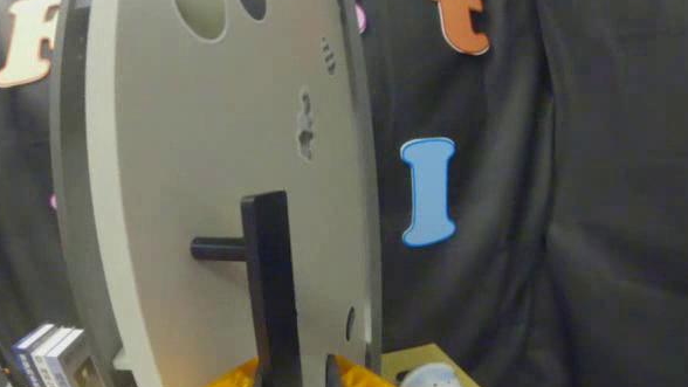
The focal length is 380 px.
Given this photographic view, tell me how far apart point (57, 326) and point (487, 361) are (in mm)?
1334

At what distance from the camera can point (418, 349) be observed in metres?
1.073

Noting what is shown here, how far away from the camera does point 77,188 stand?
1.319 ft

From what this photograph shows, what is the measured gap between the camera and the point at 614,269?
902 millimetres

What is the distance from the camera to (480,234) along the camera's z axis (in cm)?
106.8

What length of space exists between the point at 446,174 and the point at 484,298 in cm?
47.9

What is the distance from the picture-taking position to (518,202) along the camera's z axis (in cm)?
109.2

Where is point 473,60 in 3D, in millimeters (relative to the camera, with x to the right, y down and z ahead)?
(380, -440, 1004)

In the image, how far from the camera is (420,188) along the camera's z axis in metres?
0.998

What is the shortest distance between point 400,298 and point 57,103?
0.968 m

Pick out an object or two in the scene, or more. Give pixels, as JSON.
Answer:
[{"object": "pale grey cabinet door", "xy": [220, 163]}, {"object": "black bar handle", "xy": [274, 315]}]

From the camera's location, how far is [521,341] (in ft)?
3.954

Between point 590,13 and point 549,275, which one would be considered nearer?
point 590,13

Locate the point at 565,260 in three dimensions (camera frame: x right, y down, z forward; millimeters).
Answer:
(726, 233, 1080)

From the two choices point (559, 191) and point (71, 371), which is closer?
point (71, 371)

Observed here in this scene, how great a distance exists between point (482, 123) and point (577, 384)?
3.407 feet

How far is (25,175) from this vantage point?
0.704 m
